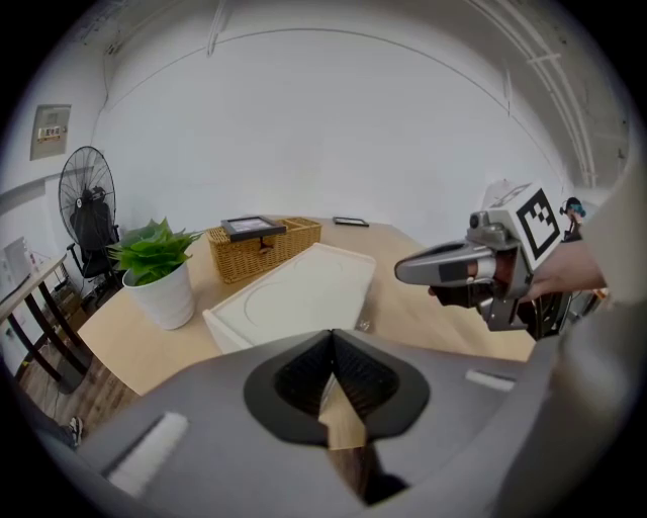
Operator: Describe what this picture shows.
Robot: A wide-angle view past a gripper shows a light wooden table with a potted plant, a wicker basket and a white tray-like object on it, while a hand holds another gripper device at the right and a black fan stands at the left.
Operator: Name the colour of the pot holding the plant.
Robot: The pot is white.
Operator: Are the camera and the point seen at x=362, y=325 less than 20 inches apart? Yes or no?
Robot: Yes
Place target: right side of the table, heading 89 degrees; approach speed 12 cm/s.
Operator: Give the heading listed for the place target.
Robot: The heading is 89 degrees.
